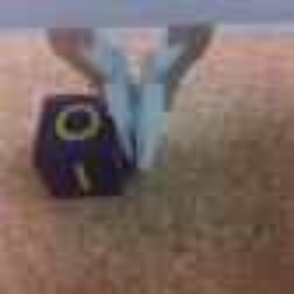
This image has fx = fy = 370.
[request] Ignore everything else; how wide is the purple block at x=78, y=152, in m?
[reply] 0.033 m
